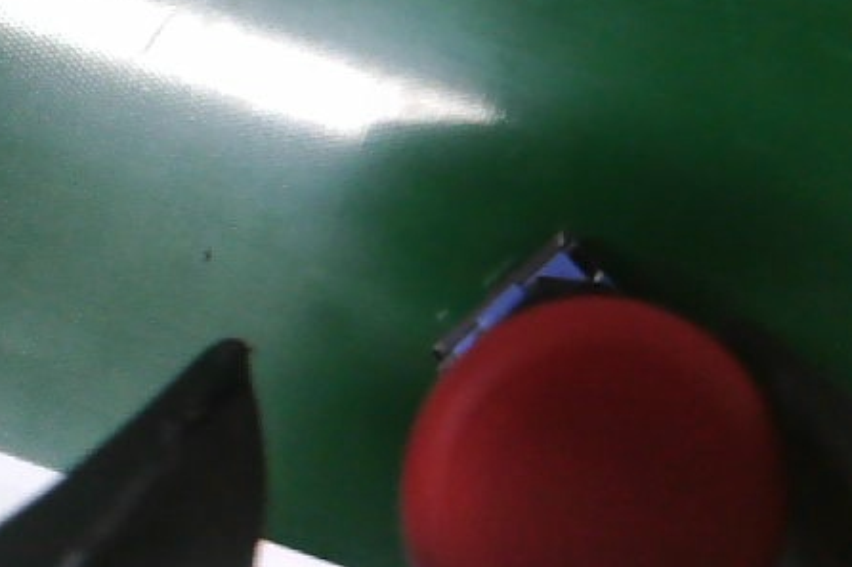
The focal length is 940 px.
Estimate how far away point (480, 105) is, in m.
0.168
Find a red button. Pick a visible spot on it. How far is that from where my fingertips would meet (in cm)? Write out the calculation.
Where the fingertips would meet: at (499, 405), depth ≈ 11.7 cm
Red button: at (593, 483), depth ≈ 8.4 cm
Forward = object depth - fingertip depth = 8.4 - 11.7 = -3.3 cm
Right of the fingertips ≈ 0.8 cm
Down from the fingertips ≈ -0.2 cm
Total distance = √(forward² + right² + down²) = √((-3.3)² + 0.8² + (-0.2)²) = 3.4 cm
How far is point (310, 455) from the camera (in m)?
0.167
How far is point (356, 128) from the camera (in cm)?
16.8
